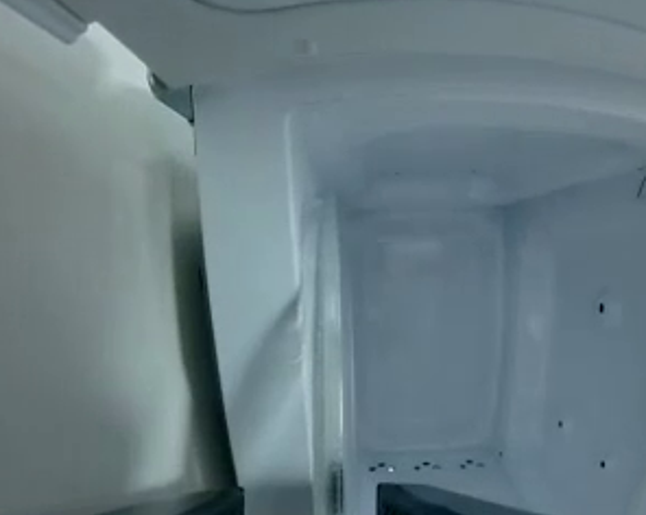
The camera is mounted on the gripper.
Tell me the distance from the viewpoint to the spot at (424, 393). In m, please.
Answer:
0.300 m
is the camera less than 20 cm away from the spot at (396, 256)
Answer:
no
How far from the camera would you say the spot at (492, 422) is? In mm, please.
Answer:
289 mm
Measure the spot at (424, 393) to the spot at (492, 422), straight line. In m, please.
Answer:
0.081 m
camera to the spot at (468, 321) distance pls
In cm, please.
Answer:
28.2 cm
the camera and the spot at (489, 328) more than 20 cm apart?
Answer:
yes
